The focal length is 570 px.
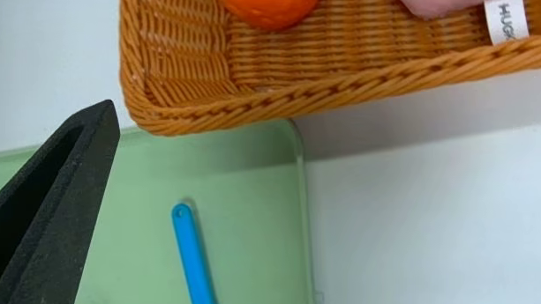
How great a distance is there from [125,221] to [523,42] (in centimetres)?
29.7

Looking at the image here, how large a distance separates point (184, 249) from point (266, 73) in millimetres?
132

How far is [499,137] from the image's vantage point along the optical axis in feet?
1.13

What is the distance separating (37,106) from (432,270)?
1.135 ft

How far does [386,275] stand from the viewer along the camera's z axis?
35.1cm

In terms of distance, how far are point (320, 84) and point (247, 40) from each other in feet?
0.42

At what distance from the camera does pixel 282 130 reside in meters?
0.40

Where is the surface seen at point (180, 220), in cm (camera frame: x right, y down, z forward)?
(-6.0, 4.6, 38.7)

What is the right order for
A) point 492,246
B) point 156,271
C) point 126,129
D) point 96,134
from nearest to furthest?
point 96,134, point 492,246, point 156,271, point 126,129

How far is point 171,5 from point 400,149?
0.18m

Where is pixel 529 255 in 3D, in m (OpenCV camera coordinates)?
(0.148, 0.059, 0.323)

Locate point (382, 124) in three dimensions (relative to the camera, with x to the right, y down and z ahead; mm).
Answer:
(73, -18, 373)

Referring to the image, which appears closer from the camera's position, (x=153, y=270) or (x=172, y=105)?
(x=172, y=105)

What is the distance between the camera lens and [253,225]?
38.8 centimetres

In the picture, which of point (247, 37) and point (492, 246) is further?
point (247, 37)

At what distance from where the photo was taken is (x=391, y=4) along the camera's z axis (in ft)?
1.24

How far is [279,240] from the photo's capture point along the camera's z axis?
1.246 ft

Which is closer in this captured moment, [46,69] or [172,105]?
[172,105]

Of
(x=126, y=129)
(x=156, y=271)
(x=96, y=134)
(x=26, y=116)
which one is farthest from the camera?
(x=26, y=116)

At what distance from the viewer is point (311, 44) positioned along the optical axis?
392mm

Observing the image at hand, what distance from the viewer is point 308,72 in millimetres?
389

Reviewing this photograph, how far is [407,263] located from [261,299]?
97 mm

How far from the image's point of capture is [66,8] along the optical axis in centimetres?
50.1
